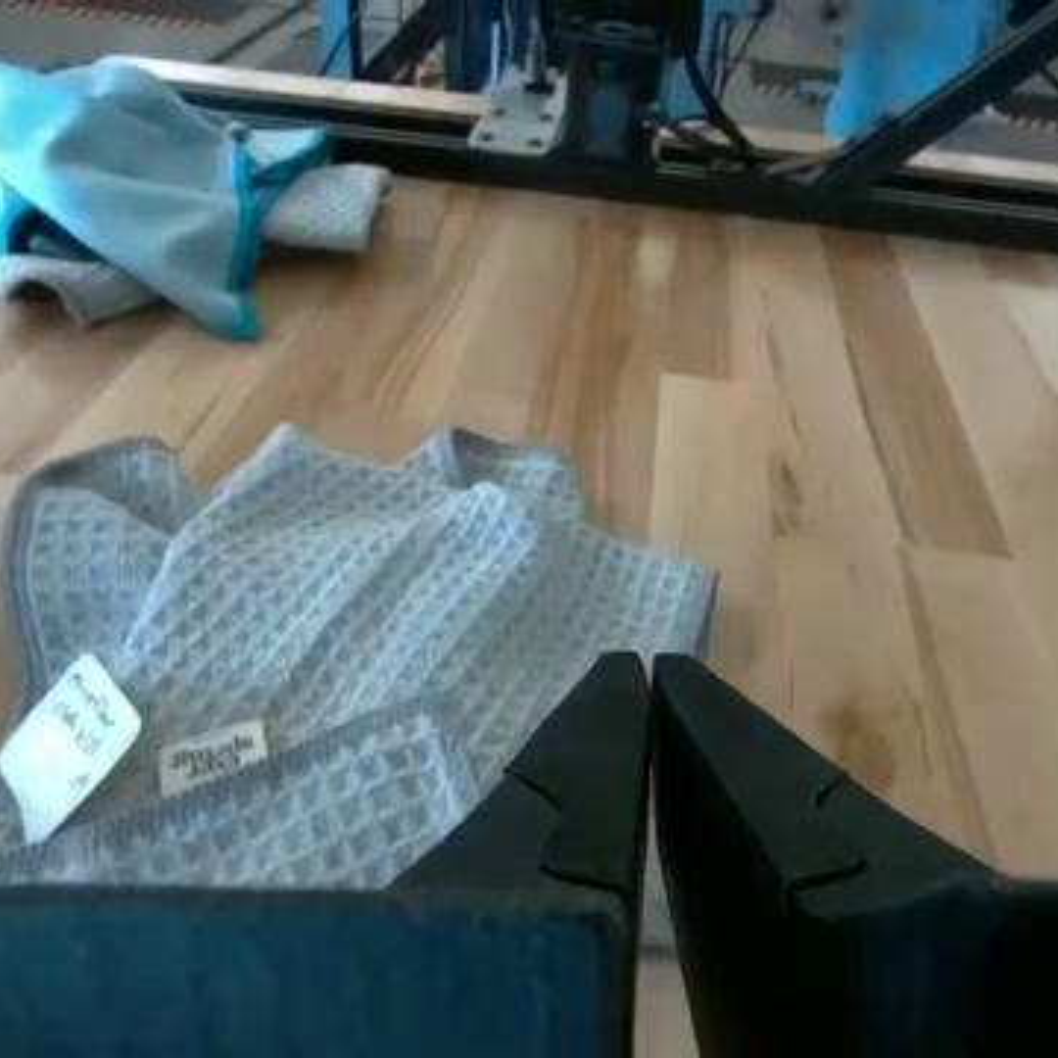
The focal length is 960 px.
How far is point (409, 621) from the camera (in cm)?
25.8
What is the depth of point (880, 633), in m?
0.31
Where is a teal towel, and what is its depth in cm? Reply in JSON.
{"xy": [86, 160], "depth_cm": 42.9}
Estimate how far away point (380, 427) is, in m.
0.38
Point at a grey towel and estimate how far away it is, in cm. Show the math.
Position in the image: (362, 603)
Opposite edges: (25, 665), (698, 646)
Size in pixels = sqrt((698 - 25)**2 + (665 - 646)**2) = 673 px
Real size ~ 18.9 cm
Distance from the camera = focal length * real size / size in pixels = 960 * 18.9 / 673 = 27.0 cm
